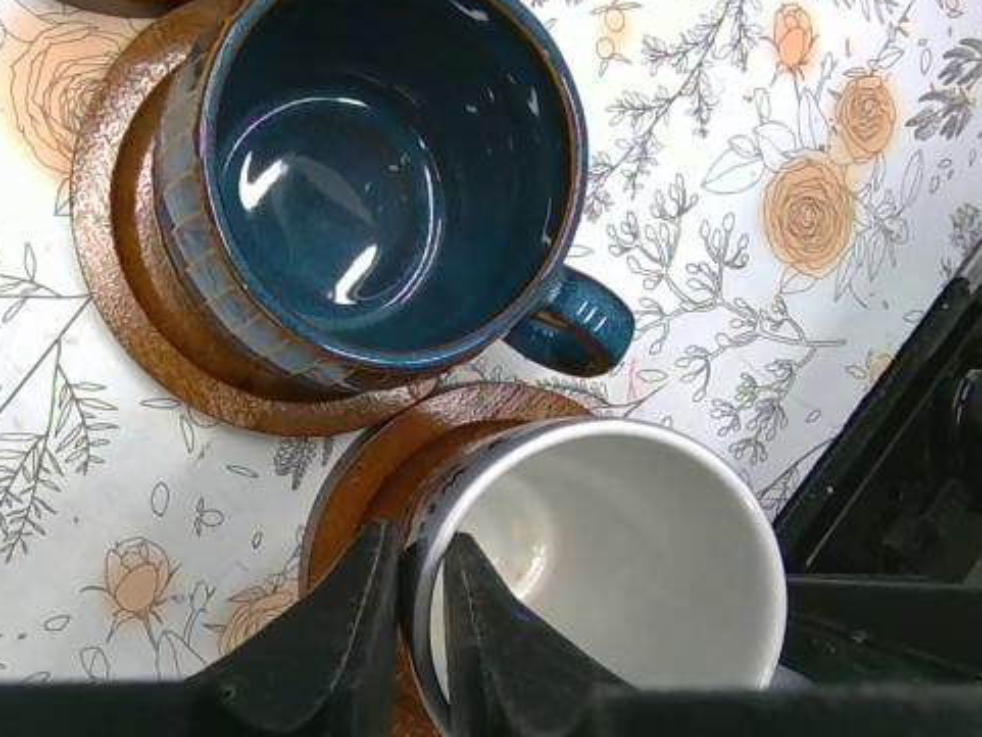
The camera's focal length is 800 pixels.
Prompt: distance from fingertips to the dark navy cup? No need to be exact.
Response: ~104 mm

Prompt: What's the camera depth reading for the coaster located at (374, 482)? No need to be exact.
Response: ~214 mm

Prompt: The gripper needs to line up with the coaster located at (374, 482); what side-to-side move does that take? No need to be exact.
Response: left by 13 mm

